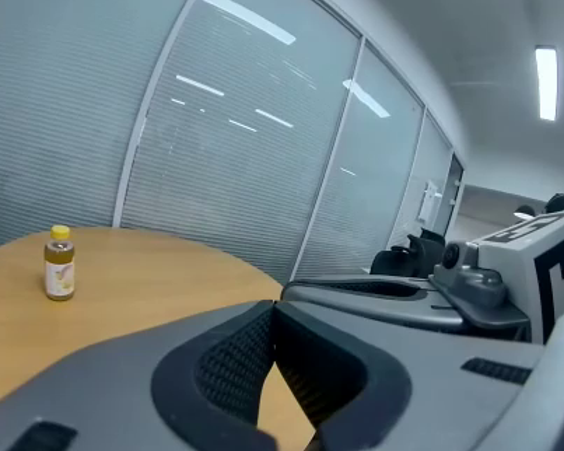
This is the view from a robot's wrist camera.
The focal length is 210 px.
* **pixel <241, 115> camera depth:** 95.7cm.
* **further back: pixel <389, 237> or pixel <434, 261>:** Pixel <389, 237>.
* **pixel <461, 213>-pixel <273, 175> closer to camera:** Pixel <273, 175>.
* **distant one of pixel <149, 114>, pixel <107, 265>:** Pixel <149, 114>.
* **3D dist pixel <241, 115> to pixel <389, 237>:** 181.5cm.
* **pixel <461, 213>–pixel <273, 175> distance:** 402.2cm.
